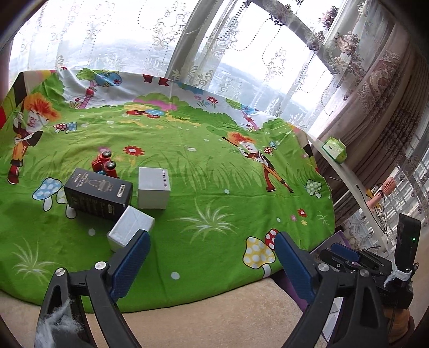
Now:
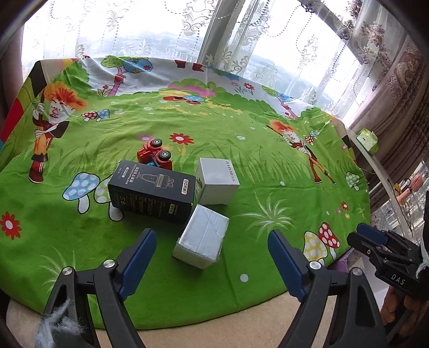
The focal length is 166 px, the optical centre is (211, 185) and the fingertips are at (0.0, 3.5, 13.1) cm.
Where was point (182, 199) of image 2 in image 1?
[117, 201]
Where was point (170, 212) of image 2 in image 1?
[110, 212]
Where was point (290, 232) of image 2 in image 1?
[229, 237]
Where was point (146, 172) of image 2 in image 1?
[93, 178]
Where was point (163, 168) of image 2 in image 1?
[108, 176]
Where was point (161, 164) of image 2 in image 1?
[107, 172]
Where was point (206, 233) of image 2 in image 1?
[132, 229]
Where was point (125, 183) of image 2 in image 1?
[76, 186]
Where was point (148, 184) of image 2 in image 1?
[92, 188]
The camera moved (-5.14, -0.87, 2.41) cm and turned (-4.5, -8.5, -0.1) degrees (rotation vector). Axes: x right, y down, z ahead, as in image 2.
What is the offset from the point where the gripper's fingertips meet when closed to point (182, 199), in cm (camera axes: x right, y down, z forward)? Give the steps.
Same point in image 1: (117, 201)
Lens distortion: too large to triangulate
Depth by eye ~ 14.7 cm
Right of the camera = (x - centre x) * depth / focal length = (182 - 211) * 14.7 / 166 = -2.6 cm
Down from the camera = (y - centre y) * depth / focal length = (199 - 185) * 14.7 / 166 = 1.2 cm
Offset = (right, down, depth) - fingertips = (-2.6, 1.2, 14.7) - (0.0, 3.5, 13.1) = (-2.6, -2.3, 1.6) cm
Would closing now pinch that exact spot? no
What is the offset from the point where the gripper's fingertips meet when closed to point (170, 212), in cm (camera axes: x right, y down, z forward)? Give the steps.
Same point in image 1: (110, 212)
Lens distortion: too large to triangulate
Depth by eye ~ 15.7 cm
Right of the camera ~ -4.0 cm
Down from the camera ~ 2.7 cm
Offset = (right, down, depth) - fingertips = (-4.0, 2.7, 15.7) - (0.0, 3.5, 13.1) = (-4.0, -0.8, 2.6) cm
Would closing now pinch that exact spot? no
